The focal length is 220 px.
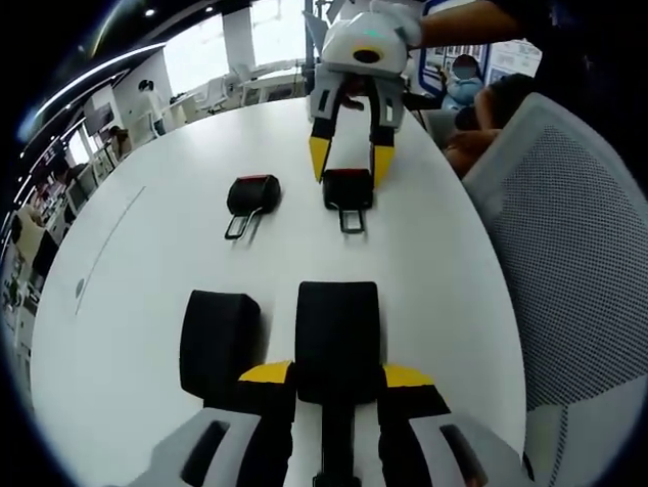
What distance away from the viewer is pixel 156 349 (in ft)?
0.446

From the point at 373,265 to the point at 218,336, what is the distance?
5.15 inches

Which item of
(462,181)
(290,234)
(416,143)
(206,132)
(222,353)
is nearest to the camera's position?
(222,353)

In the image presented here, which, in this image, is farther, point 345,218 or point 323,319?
point 345,218

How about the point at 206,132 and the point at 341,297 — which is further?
the point at 206,132

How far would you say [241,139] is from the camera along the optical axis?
1.239ft

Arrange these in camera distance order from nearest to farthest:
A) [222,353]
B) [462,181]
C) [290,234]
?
[222,353] → [290,234] → [462,181]

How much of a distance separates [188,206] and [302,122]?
0.940 ft

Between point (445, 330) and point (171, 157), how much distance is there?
0.611 meters

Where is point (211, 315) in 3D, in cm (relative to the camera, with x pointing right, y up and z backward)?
(-7.7, -4.7, -12.6)

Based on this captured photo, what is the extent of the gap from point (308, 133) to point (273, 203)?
0.672 feet

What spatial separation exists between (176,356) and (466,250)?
0.931 ft

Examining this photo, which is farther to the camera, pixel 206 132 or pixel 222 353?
pixel 206 132

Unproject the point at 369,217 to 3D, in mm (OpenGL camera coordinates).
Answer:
(45, 26, -211)

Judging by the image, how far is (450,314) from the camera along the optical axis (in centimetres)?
14.2

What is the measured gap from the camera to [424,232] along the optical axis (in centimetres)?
19.5

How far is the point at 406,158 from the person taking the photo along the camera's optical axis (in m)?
0.284

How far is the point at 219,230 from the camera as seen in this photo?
0.218 metres

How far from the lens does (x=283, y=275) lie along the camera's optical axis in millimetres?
177

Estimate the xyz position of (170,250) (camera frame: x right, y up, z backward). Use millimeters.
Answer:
(-181, -4, -208)

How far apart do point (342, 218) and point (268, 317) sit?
0.367 feet

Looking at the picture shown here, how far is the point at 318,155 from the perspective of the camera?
213 mm

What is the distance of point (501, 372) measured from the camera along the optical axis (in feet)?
0.340
